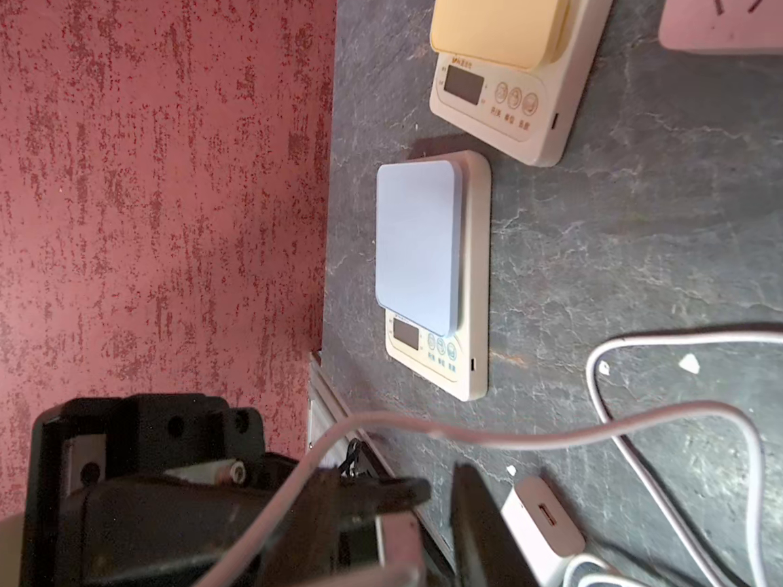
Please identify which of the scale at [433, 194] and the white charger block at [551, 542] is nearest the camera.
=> The white charger block
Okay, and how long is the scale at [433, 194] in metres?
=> 0.17 m
